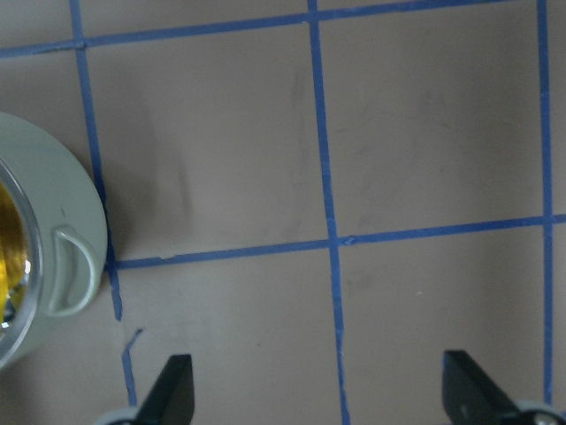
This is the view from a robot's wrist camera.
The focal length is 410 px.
Tell me the distance from the camera to the point at column 410, row 358. (in m) Round it. Answer: It's about 0.48 m away.
is the point at column 226, row 265 further away than 0.2 m from cam
Return a boolean. Answer: True
Which has the larger distance to the camera, the point at column 41, row 281 or the point at column 271, row 352? Answer: The farther one is the point at column 271, row 352.
If I'm looking through this camera, how far away is the point at column 268, row 270? (in m) Round it. Answer: 0.46 m from the camera.
How far back from the lens is the point at column 256, row 229? (in m) Round it. Answer: The depth is 0.45 m.
Distance of the point at column 355, row 32 from the lens? (in m) Round it. Answer: 0.42 m or so.
